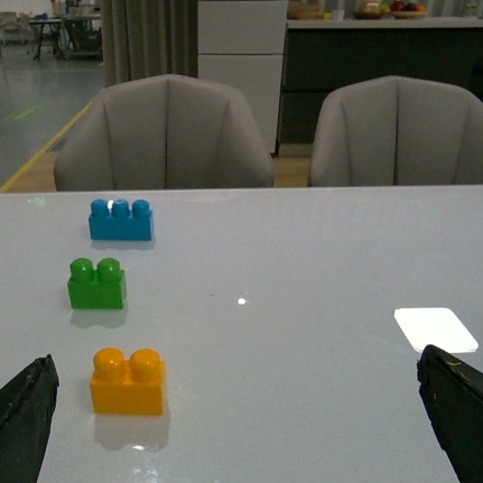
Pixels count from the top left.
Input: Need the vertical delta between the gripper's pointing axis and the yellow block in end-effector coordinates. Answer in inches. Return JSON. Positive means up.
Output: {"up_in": -8.5}
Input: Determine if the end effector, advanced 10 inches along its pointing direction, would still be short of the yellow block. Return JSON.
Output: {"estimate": false}
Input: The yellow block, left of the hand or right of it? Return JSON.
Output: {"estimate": "left"}
